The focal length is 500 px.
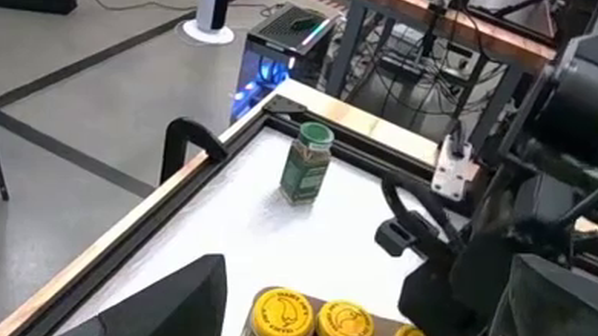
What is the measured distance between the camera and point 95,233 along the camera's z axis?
1.636 m

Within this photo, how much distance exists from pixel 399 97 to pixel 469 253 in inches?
96.10

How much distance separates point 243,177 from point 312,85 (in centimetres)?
144.2

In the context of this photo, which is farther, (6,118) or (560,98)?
(6,118)

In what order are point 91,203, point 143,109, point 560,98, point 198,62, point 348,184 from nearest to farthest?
point 560,98 → point 348,184 → point 91,203 → point 143,109 → point 198,62

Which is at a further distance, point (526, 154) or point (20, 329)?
point (20, 329)

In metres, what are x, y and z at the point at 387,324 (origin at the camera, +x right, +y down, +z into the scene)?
(0.084, 0.149, 0.461)

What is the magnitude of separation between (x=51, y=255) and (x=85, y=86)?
1005 millimetres

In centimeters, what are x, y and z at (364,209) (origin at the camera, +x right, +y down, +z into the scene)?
(9.5, 6.0, 71.0)

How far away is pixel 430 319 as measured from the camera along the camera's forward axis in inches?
13.24

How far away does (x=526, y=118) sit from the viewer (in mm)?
305

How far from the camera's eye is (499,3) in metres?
1.849

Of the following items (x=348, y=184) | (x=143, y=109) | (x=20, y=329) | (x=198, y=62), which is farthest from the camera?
(x=198, y=62)

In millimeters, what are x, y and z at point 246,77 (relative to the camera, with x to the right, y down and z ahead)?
(-211, -364, 2053)

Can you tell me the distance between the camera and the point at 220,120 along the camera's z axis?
233.8 centimetres

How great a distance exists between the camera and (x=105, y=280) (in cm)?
51.4

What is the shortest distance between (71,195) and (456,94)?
6.735ft

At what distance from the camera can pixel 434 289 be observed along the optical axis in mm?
337

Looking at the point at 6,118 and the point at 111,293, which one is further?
the point at 6,118

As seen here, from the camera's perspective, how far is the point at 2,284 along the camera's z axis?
1.422m

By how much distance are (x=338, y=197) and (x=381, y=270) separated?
0.455ft

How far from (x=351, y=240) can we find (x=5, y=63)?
2.211 meters

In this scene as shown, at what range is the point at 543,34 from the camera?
1.664 m
